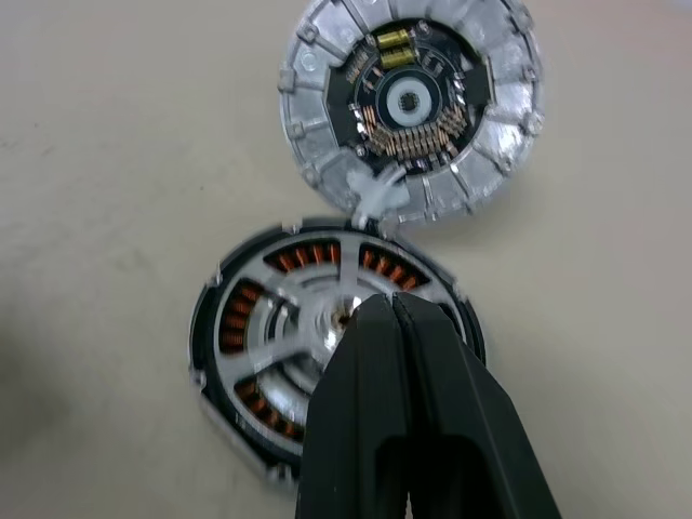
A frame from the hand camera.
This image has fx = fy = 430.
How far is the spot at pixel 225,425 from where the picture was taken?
Around 11.8 centimeters.

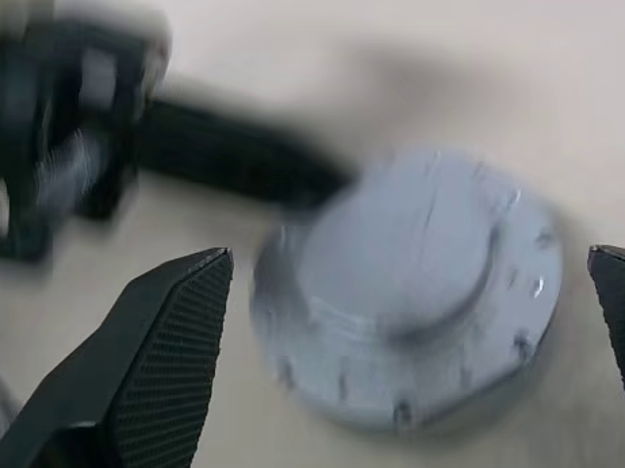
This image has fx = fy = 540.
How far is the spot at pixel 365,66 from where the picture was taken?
Around 26.3 centimeters.

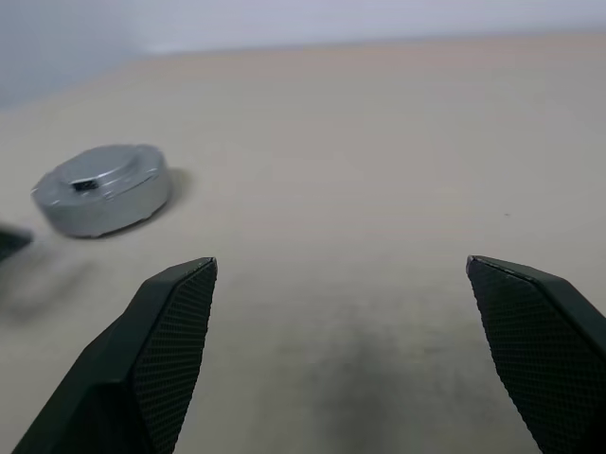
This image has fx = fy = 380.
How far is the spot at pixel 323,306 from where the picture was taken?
Around 17.7 centimeters.

